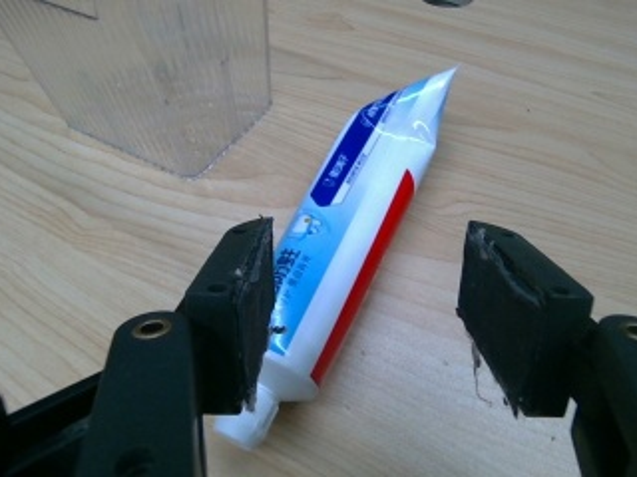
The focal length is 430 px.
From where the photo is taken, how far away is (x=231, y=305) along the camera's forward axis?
0.241ft

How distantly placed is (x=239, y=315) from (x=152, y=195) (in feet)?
0.565

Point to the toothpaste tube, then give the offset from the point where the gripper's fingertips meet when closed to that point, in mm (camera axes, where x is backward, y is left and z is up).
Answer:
(357,231), offset (-60, -3, 9)

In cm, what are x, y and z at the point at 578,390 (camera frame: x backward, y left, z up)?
(-7.1, -4.4, -2.6)

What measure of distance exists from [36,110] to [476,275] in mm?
285

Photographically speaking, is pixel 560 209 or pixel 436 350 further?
pixel 560 209

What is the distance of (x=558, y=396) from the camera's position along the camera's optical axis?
76 mm

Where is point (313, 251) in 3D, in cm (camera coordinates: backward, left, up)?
(-16.1, 0.2, -0.5)

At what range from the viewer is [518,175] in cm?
23.2

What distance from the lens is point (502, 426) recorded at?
158 mm

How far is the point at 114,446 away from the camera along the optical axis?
0.162 ft

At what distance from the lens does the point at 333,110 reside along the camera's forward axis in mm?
266

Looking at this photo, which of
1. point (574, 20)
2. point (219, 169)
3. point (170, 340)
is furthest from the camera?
point (574, 20)

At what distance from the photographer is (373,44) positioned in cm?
31.0

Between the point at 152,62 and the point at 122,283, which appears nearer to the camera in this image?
the point at 152,62

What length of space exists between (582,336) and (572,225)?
0.164m

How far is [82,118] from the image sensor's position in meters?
0.240

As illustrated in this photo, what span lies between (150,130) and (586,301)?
0.200 m
